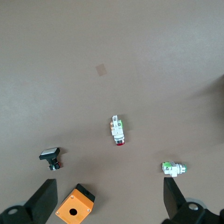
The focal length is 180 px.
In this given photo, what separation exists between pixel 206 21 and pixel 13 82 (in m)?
0.56

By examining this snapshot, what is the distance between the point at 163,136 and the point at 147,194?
0.19 m

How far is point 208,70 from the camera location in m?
0.48

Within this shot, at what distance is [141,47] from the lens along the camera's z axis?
48.9 cm

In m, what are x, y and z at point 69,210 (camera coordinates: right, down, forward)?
(-0.117, 0.271, 0.500)

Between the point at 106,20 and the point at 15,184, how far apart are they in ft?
1.83

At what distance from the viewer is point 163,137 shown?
516 mm

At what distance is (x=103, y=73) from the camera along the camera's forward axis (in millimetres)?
507

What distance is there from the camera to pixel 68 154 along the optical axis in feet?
1.79

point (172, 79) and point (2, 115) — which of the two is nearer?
point (172, 79)

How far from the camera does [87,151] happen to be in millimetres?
541

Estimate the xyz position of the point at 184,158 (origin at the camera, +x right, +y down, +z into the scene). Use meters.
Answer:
(0.213, 0.137, 0.520)

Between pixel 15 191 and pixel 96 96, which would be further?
pixel 15 191

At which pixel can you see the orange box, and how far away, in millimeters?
(75, 206), 497 millimeters

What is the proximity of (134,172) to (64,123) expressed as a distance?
0.831 feet

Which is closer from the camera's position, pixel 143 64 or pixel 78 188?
pixel 143 64

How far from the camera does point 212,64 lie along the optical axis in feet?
1.57

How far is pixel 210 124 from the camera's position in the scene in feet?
1.64
